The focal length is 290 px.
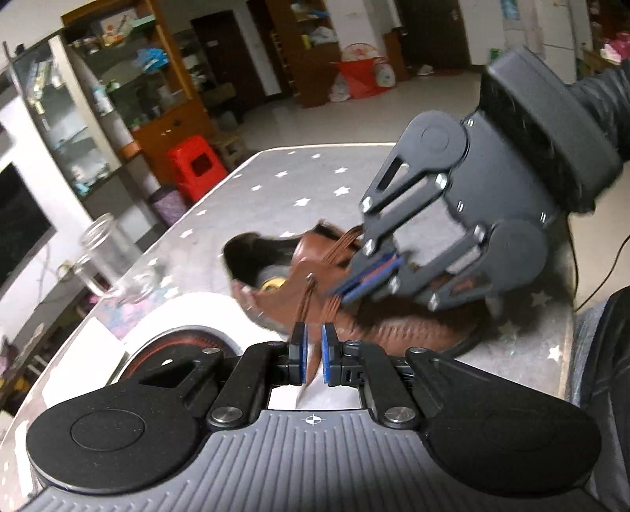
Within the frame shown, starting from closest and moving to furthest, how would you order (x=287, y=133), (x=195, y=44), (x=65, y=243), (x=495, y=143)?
(x=495, y=143) < (x=65, y=243) < (x=287, y=133) < (x=195, y=44)

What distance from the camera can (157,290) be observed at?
427 mm

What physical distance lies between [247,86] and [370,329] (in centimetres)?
508.3

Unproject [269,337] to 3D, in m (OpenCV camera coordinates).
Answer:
(-0.047, 0.083, 0.299)

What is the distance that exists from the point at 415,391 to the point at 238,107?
499.7 cm

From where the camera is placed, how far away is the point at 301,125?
3097 millimetres

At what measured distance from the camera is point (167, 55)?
6.127 ft

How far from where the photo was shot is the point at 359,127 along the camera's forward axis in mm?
2543

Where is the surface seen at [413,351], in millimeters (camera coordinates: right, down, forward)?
(35, 33, 96)

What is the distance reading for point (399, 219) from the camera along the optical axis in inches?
6.81

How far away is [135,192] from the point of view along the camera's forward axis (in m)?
1.853

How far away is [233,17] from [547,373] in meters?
5.461

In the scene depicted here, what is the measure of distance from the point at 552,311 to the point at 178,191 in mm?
2213

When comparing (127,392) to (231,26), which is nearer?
(127,392)

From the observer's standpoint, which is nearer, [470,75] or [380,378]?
[380,378]

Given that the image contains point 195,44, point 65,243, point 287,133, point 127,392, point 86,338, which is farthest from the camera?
point 195,44

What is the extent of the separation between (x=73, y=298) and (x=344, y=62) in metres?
3.771

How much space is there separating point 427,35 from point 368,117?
7.022 ft

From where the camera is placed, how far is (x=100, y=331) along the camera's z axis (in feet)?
1.282

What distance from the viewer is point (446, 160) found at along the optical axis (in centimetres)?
15.8

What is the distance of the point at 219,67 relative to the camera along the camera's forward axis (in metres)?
3.757

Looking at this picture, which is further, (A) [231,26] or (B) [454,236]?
(A) [231,26]

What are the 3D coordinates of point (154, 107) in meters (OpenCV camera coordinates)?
(-1.374, -1.302, 2.024)
